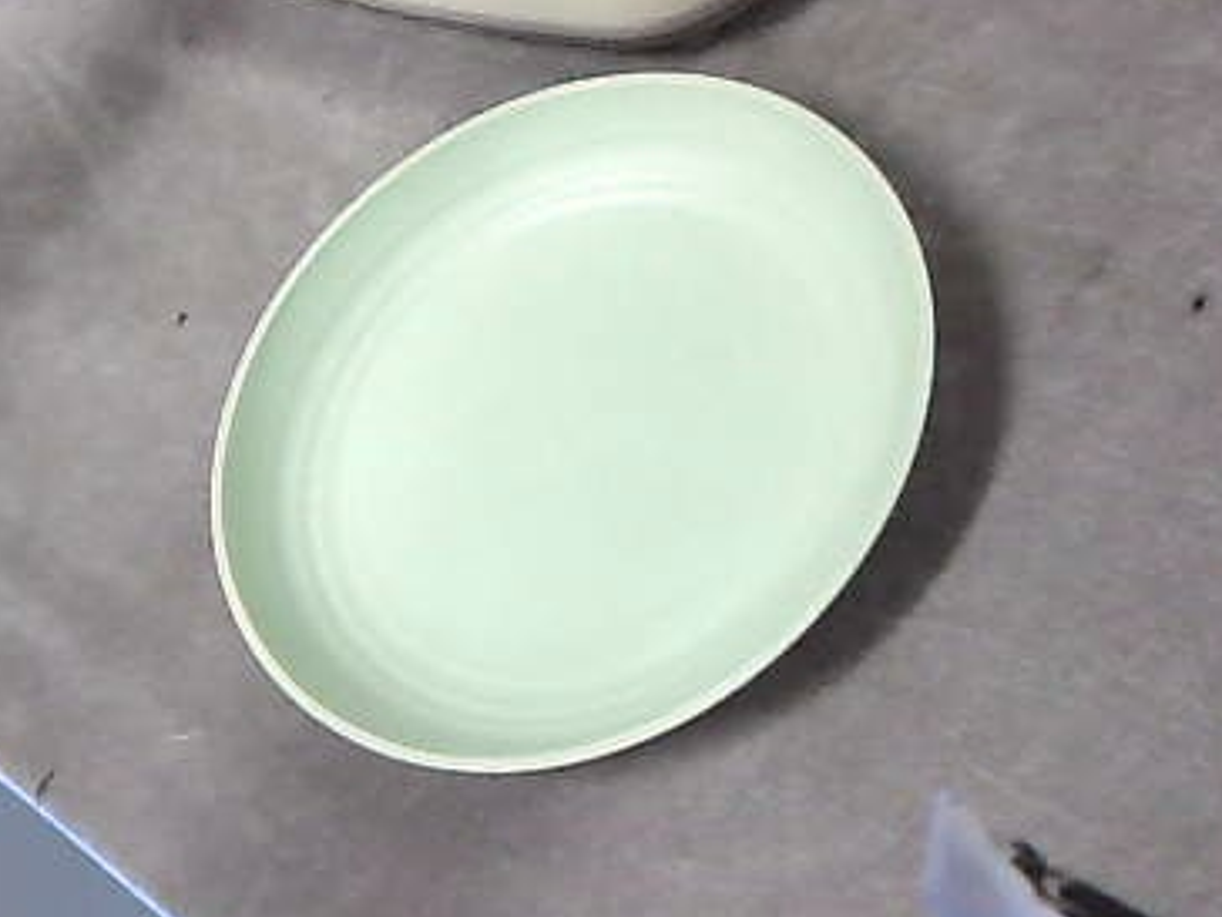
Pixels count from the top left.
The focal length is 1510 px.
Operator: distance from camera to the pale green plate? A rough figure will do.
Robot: 40 centimeters
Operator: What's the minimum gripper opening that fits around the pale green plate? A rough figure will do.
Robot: 19 centimeters
